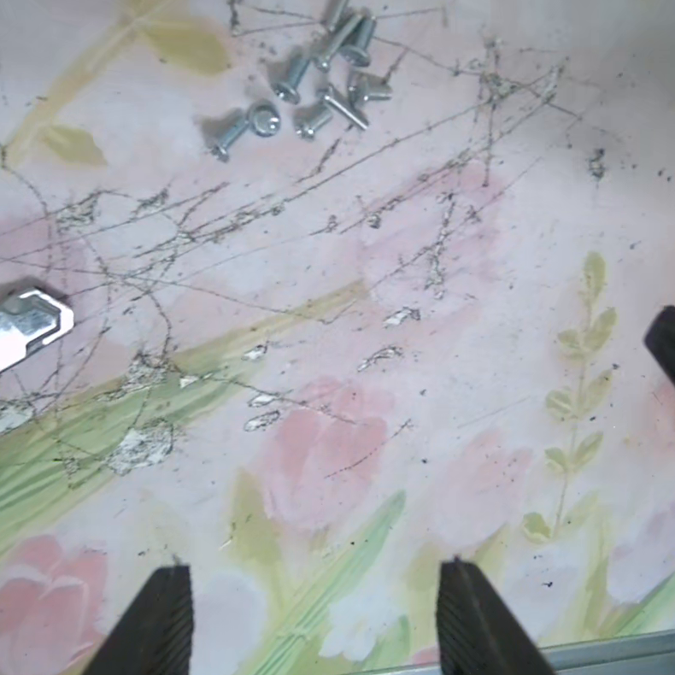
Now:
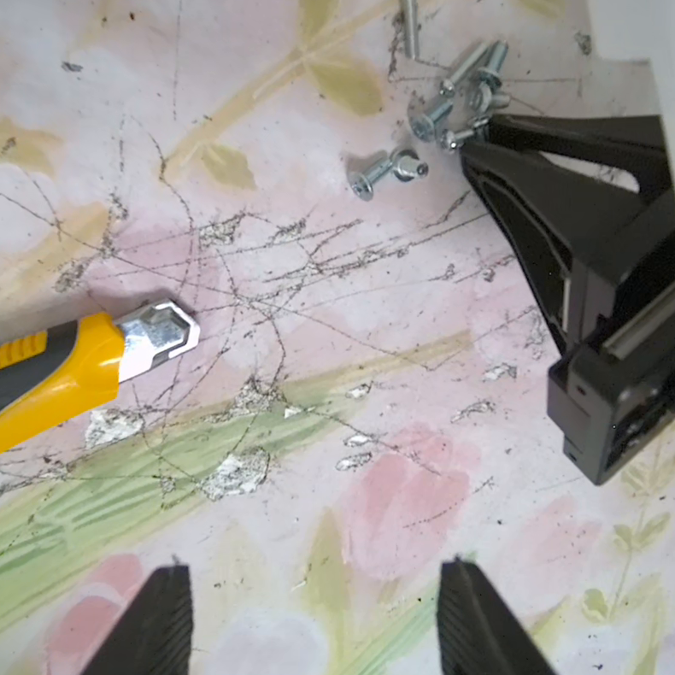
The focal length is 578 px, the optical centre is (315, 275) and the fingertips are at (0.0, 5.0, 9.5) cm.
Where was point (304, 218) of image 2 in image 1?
[165, 188]
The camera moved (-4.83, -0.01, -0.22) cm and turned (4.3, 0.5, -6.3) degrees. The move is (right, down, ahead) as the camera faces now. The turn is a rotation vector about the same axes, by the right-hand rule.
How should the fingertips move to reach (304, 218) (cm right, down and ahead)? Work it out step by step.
Match in image 1: (165, 188)
Lens distortion: small
Corrected for the turn = (165, 188) rotated by (-4.3, -0.5, 6.3) degrees = (169, 216)
Parallax in x = 169 - 304 = -135 px
Pixels from centre = 169 - 315 = -146 px
Depth = (focal length * move right - pixels from centre * move ahead) / parallax = (578 * (-4.83) - (-146) * (-0.22)) / (-135) = (-2791.74 - 32.12) / (-135) = -2823.86 / (-135) = 20.9 cm
Right of the camera ~ -0.4 cm
Down from the camera ~ -1.9 cm
From the fingertips = (right, down, depth) - fingertips = (-0.4, -1.9, 20.9) - (0.0, 5.0, 9.5) = (-0.4, -6.9, 11.4) cm
Between the fingers? no
